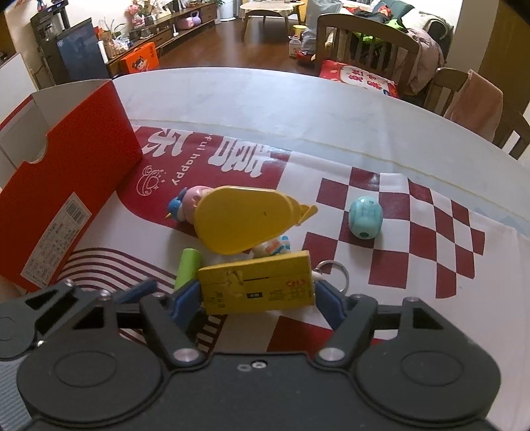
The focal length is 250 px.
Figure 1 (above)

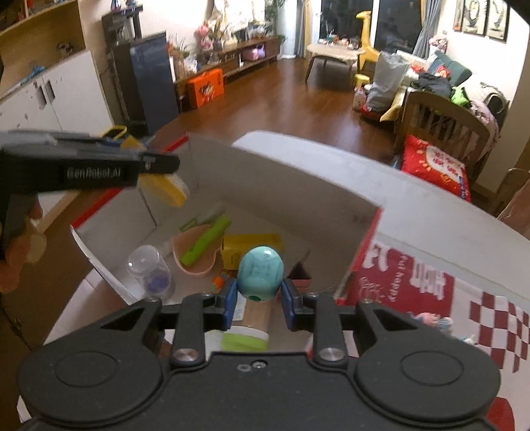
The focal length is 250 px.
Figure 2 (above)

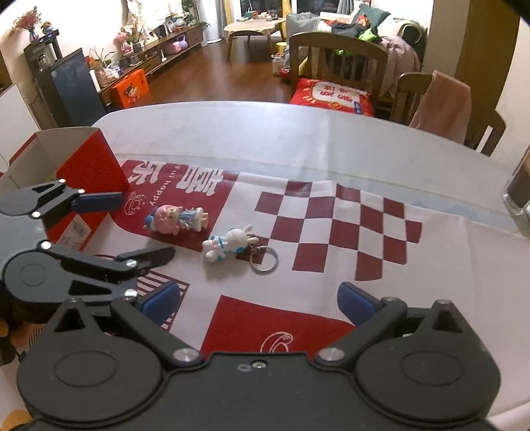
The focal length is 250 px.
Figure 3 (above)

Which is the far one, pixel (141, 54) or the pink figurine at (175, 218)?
Pixel (141, 54).
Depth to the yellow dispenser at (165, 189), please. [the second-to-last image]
Roughly 19.1cm.
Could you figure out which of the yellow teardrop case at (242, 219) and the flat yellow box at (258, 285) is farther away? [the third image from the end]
The yellow teardrop case.
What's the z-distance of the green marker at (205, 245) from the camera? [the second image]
Roughly 30.4cm.
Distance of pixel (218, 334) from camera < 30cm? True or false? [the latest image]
True.
